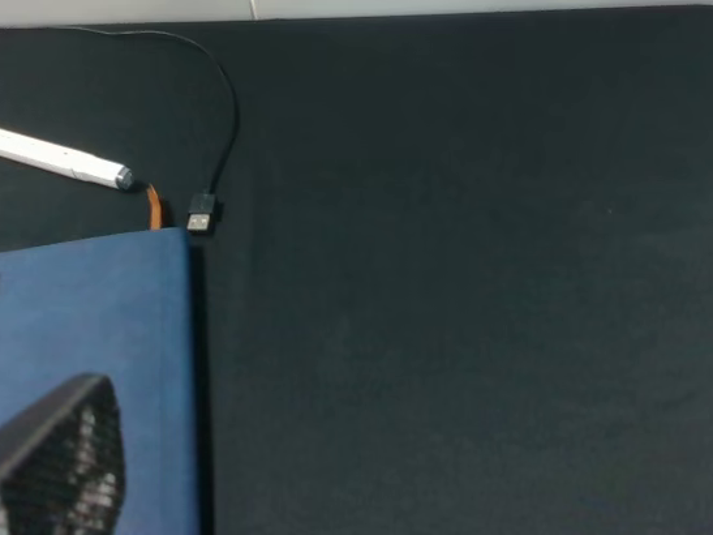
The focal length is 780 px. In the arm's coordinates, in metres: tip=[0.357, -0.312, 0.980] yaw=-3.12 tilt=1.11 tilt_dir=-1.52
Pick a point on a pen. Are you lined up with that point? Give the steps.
Pen: at (50, 158)
Spot straight below the gripper: below the picture
Offset right in the picture ≈ -0.228 m
Offset up in the picture ≈ 0.305 m
Picture right, in the arm's axes = (cos(yaw), sin(yaw)) = (cos(-3.12), sin(-3.12)) = (-1.000, -0.022)
Picture up, in the arm's axes = (-sin(yaw), cos(yaw)) = (0.022, -1.000)
Move = offset right × picture right + offset up × picture up = -0.228 × (-1.000, -0.022) + 0.305 × (0.022, -1.000) = (0.235, -0.300) m
Target = tip + move = (0.357, -0.312) + (0.235, -0.300) = (0.592, -0.612) m
Distance to move = √(0.235² + (-0.300)²) = 0.381 m
Lined up (within 0.02 m)? 0.381 ≥ 0.02, so no
